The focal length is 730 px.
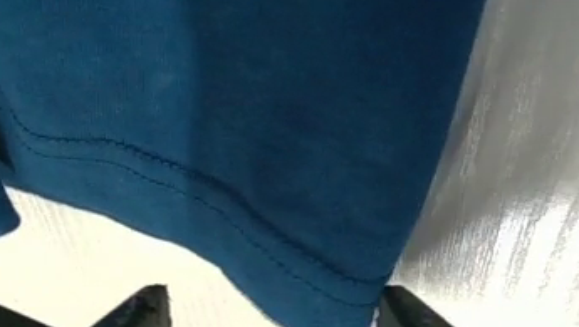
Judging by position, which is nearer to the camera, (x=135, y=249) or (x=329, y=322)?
(x=329, y=322)

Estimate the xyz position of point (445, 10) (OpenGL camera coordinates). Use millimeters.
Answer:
(21, 21, -101)

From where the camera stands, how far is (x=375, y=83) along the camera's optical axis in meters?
0.114

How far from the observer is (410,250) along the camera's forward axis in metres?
0.147

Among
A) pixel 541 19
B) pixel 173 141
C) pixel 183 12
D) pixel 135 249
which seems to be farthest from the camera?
pixel 135 249

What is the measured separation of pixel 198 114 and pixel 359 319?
2.23 inches

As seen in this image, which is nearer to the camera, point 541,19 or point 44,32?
point 541,19

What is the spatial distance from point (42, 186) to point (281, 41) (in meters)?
0.084

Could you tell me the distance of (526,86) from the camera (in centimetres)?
11.0

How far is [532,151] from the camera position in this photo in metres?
0.118

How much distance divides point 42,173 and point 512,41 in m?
0.111

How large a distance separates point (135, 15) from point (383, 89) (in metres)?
0.045

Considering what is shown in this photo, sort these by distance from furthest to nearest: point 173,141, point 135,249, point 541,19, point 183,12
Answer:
1. point 135,249
2. point 173,141
3. point 183,12
4. point 541,19

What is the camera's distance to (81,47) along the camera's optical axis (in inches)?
5.35

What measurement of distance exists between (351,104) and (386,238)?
0.030 metres

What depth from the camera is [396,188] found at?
12.7cm

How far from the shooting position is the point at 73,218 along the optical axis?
0.202 meters

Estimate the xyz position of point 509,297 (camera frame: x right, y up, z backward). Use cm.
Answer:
(4.4, -2.7, -14.4)

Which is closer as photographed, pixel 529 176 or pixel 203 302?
pixel 529 176

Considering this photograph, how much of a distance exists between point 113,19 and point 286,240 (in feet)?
0.179

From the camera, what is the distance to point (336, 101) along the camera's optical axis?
12.0 centimetres

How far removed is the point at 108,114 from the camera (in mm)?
147

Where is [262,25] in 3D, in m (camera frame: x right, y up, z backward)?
(-0.004, 0.022, -0.117)
